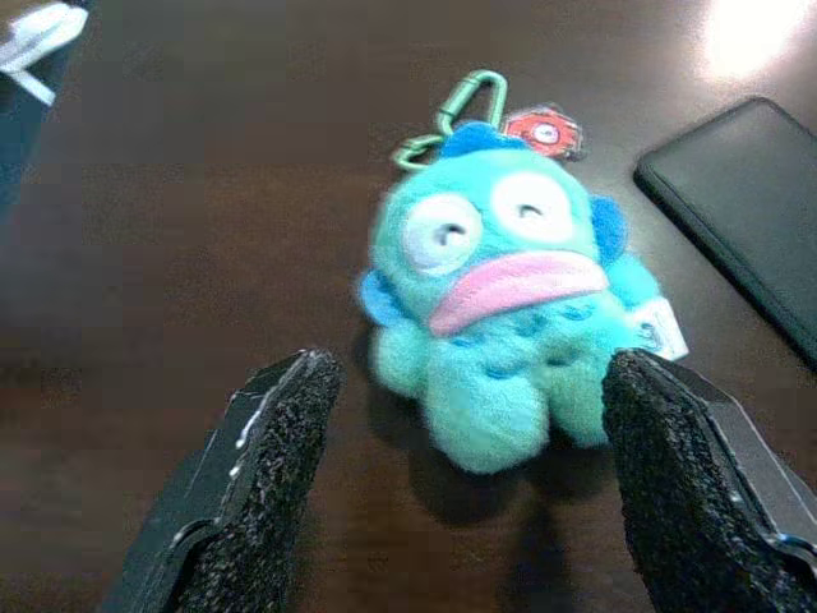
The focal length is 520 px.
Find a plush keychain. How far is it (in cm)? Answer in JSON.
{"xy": [504, 299], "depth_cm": 12.3}
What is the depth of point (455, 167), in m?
0.143
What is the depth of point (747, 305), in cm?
16.1
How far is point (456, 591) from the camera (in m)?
0.126
